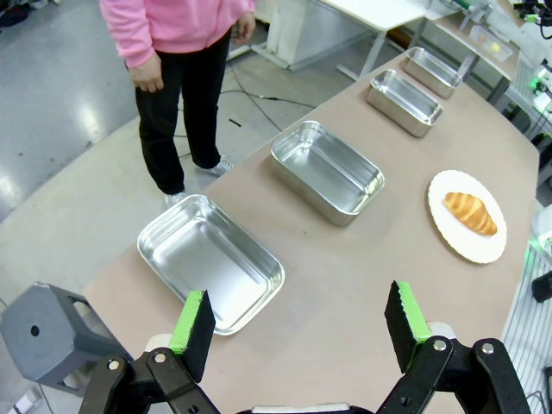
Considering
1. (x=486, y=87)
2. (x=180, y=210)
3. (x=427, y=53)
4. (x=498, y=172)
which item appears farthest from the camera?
(x=486, y=87)

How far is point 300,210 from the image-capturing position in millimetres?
525

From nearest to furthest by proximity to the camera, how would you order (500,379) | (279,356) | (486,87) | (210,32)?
(500,379) < (279,356) < (210,32) < (486,87)

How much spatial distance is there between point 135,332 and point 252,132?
5.178 ft

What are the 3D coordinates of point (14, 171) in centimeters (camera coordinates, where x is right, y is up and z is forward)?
(-161.5, 24.9, 143.4)

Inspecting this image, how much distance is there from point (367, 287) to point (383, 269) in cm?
4.6

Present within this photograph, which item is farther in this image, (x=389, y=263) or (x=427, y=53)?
(x=427, y=53)

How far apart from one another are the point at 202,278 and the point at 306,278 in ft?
0.513

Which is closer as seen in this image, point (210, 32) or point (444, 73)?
point (210, 32)

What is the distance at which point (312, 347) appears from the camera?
41.5cm

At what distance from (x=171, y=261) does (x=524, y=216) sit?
0.828 meters

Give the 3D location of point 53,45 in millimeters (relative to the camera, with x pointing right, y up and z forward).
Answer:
(-2070, 1545, 2072)

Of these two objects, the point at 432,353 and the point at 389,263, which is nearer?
the point at 432,353

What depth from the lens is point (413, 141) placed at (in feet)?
2.209

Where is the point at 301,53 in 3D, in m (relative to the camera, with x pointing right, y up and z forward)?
(0.194, 1.204, 2.166)

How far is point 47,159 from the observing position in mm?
1519

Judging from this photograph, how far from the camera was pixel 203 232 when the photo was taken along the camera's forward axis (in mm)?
470

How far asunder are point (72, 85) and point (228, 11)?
1804mm

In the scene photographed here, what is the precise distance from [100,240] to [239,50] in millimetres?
1730

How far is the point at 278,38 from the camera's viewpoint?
6.969 feet

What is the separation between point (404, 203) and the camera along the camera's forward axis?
573 millimetres

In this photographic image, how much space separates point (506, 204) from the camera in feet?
2.092

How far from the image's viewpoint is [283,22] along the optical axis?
6.550 ft
